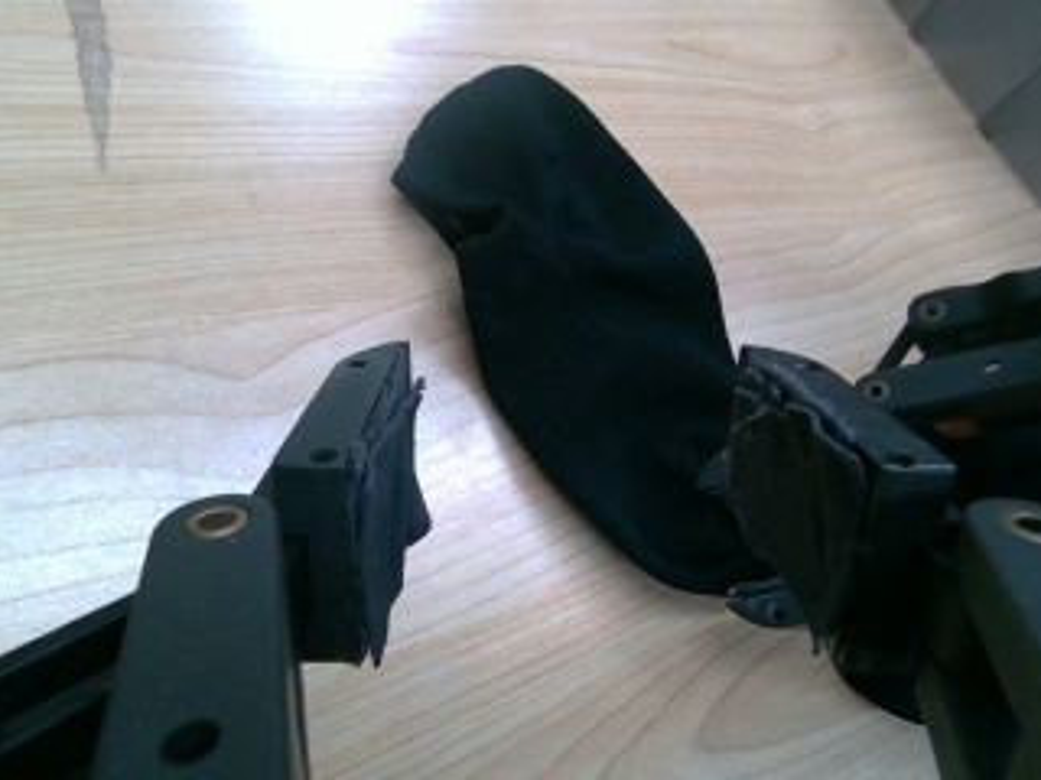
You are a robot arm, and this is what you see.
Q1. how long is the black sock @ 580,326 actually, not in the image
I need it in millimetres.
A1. 165 mm

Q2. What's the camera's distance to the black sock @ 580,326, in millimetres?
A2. 193 mm

